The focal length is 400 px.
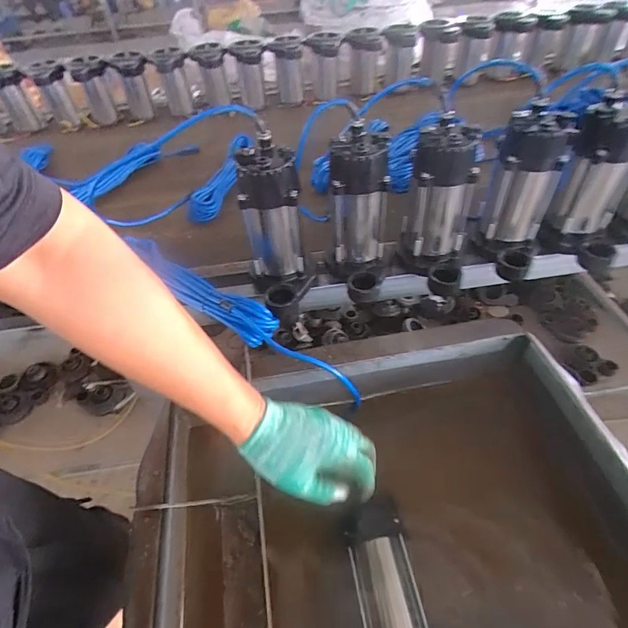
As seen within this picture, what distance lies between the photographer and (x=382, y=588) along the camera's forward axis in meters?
0.51

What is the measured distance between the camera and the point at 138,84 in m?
1.28

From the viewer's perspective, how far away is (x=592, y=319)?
4.947 ft

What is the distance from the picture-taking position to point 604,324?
1.48 meters

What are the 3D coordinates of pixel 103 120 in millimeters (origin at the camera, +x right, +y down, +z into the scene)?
(-699, -641, 1317)

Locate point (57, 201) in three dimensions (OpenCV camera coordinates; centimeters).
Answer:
(-18.9, -8.3, 29.3)

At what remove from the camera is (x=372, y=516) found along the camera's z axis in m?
0.57

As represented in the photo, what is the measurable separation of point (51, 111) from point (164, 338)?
4.726 feet

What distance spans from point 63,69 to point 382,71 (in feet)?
3.53

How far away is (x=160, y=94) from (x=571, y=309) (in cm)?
172.3

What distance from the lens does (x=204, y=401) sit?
370 millimetres

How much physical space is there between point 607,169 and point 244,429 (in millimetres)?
689

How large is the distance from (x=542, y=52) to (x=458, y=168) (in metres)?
1.26

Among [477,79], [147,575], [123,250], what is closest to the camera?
[123,250]

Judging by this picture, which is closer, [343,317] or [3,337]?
[3,337]

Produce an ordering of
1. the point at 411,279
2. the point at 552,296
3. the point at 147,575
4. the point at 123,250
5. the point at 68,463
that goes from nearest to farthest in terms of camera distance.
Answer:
the point at 123,250 < the point at 147,575 < the point at 411,279 < the point at 68,463 < the point at 552,296

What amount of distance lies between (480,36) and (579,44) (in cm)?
39.7

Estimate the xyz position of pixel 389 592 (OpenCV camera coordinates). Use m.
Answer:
(0.096, 0.355, 0.506)

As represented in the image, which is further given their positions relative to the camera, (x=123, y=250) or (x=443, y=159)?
(x=443, y=159)

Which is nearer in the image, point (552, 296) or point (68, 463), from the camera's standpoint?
point (68, 463)

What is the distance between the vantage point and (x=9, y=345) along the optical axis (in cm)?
69.7

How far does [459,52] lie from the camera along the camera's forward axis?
4.194ft

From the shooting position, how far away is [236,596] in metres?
0.40
